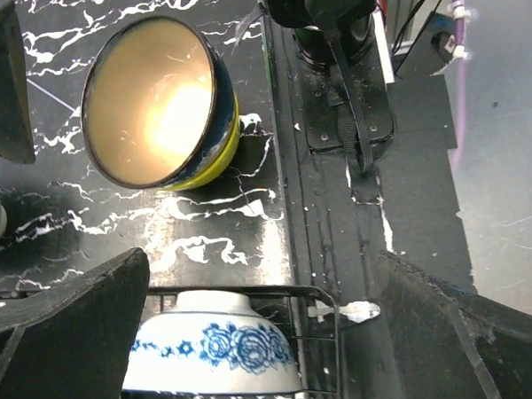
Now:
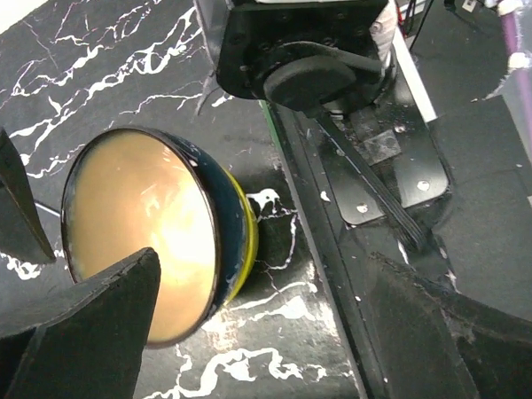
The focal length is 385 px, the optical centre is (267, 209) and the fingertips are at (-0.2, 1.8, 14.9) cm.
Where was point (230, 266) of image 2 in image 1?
[210, 145]
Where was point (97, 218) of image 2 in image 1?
[113, 94]
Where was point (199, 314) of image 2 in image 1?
[171, 170]
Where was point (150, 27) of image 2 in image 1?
out of view
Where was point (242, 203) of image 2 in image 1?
[234, 111]
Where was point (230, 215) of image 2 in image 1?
[224, 111]
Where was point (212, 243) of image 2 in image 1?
[206, 116]
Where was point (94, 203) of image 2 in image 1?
[114, 82]
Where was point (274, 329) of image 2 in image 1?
[233, 223]
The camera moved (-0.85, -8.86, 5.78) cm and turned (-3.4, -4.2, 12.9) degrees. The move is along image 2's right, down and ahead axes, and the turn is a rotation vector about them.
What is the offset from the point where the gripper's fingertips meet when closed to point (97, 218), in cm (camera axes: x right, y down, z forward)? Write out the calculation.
In image 1: (113, 94)
Lens distortion: small
With the camera's turn undone = (113, 94) rotated by (3.4, 4.2, -12.9) degrees = (119, 107)
Disparity in y = 107 - 218 = -111 px
Pixels from centre = 107 - 209 = -102 px
Depth = (focal length · move down - pixels from centre · move ahead) / disparity = (385 · (-8.86) - (-102) · 5.78) / (-111) = (-3411.1 - (-589.56)) / (-111) = -2821.54 / (-111) = 25.4 cm
Right of the camera = (x - centre x) · depth / focal length = (97 - 267) · 25.4 / 385 = -11.2 cm
Down from the camera = (y - centre y) · depth / focal length = (218 - 209) · 25.4 / 385 = 0.6 cm
From the fingertips = (right, down, depth) - fingertips = (-11.2, 0.6, 25.4) - (-0.2, 1.8, 14.9) = (-11.0, -1.2, 10.5) cm
Is that point where the fingertips would close? no
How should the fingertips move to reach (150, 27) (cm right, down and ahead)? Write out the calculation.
In image 1: out of view, so can't triangulate
Estimated depth ≈ 32.7 cm
Right of the camera ≈ -10.0 cm
Down from the camera ≈ -15.7 cm
From the fingertips = (right, down, depth) - fingertips = (-10.0, -15.7, 32.7) - (-0.2, 1.8, 14.9) = (-9.8, -17.5, 17.8) cm
Is that point where the fingertips would close? no
